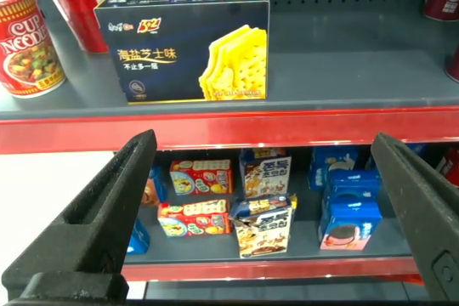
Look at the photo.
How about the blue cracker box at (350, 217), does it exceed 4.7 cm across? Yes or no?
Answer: Yes.
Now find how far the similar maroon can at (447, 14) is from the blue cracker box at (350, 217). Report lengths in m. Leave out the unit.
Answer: 0.39
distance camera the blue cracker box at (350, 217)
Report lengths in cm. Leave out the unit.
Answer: 55
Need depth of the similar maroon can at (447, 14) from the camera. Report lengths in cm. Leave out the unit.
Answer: 46
